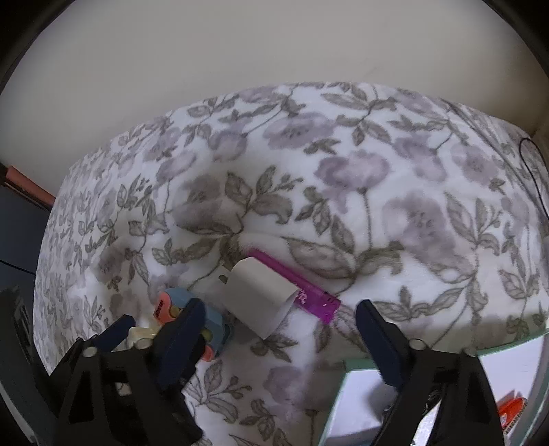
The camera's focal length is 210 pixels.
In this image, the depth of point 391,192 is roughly 16.1 centimetres.
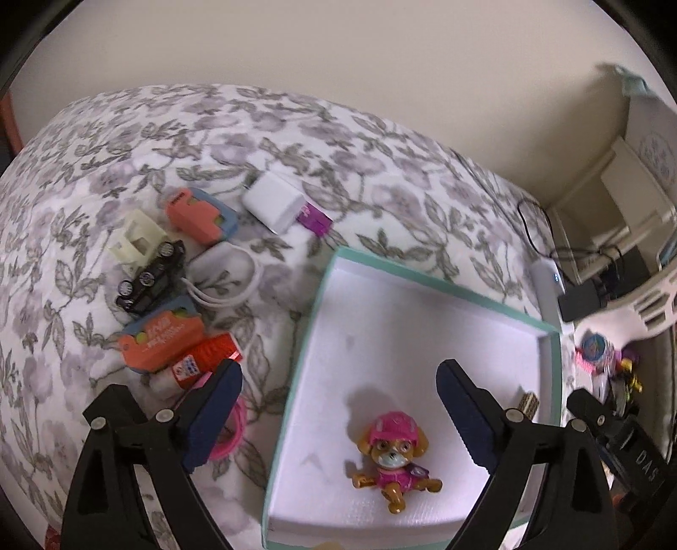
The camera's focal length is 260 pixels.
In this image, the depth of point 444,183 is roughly 32.4 centimetres.
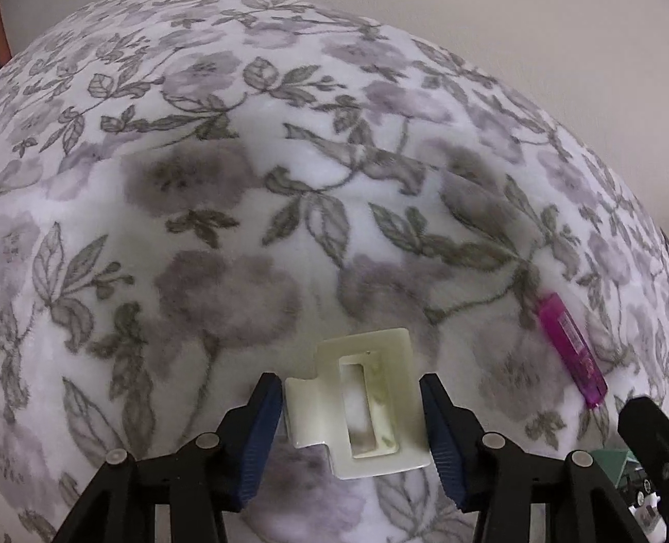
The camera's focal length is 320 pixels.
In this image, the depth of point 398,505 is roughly 10.9 centimetres.
